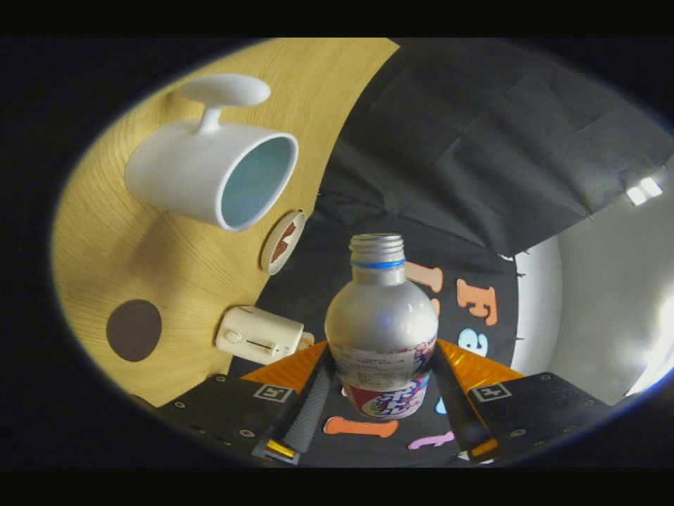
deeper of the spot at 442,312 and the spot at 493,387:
spot at 442,312
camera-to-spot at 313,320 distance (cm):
77
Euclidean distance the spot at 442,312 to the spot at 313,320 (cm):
52
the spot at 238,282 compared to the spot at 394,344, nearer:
spot at 394,344
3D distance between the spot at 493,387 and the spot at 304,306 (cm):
76
